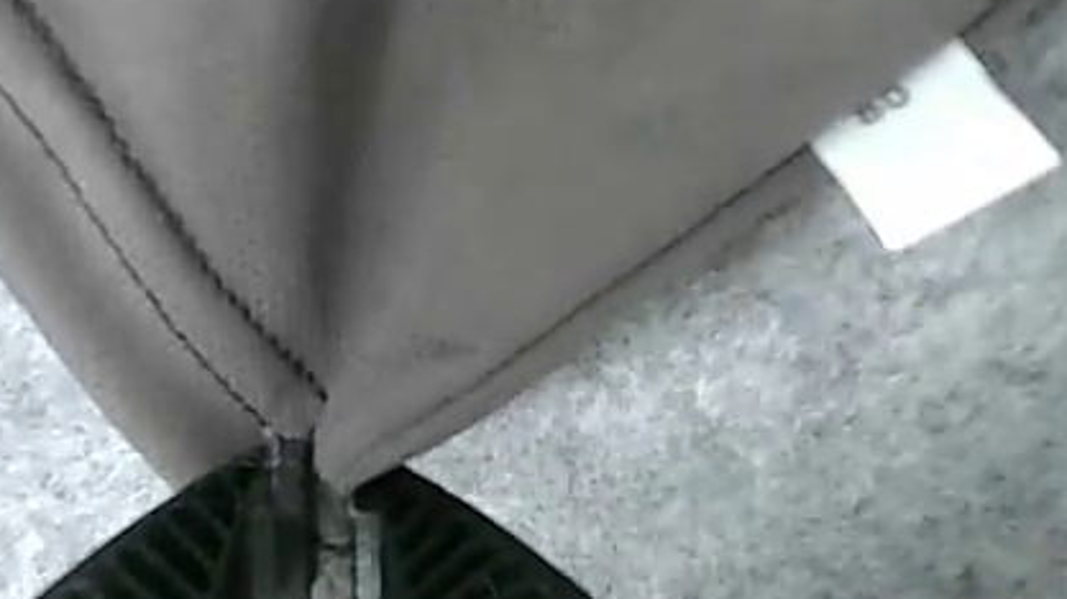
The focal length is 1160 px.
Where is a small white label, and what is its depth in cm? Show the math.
Pixel: (930, 142)
Opposite edges: (890, 90), (976, 211)
Apparent size = √((976 − 890)² + (211 − 90)²) = 148 px
Physical size ≈ 1.5 cm
Distance = focal length × physical size / apparent size = 1160 × 1.5 / 148 = 11.8 cm
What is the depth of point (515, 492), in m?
0.136
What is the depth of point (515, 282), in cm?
12.2
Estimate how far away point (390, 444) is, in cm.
12.5
